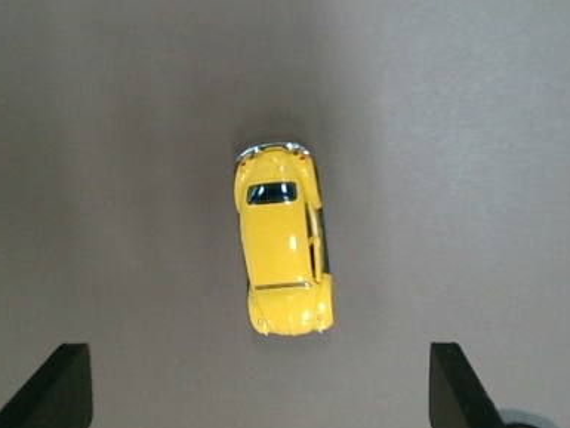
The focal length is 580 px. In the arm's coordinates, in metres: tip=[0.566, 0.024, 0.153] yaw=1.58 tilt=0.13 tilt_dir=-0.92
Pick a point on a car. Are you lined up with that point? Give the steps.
Car: at (279, 200)
Going straight down, the gripper lands at: (303, 216)
Gap right in the image ≈ -0.012 m
Gap up in the image ≈ 0.008 m
Image right, in the arm's axes = (cos(yaw), sin(yaw)) = (cos(1.58), sin(1.58)) = (-0.009, 1.000)
Image up, in the arm's axes = (-sin(yaw), cos(yaw)) = (-1.000, -0.009)
Move = gap right × image right + gap up × image up = -0.012 × (-0.009, 1.000) + 0.008 × (-1.000, -0.009) = (-0.008, -0.012) m
New position = tip + move = (0.566, 0.024) + (-0.008, -0.012) = (0.558, 0.012) m
Length of the move = √((-0.008)² + (-0.012)²) = 0.014 m
Lined up (within 0.02 m)? 0.014 < 0.02, so yes
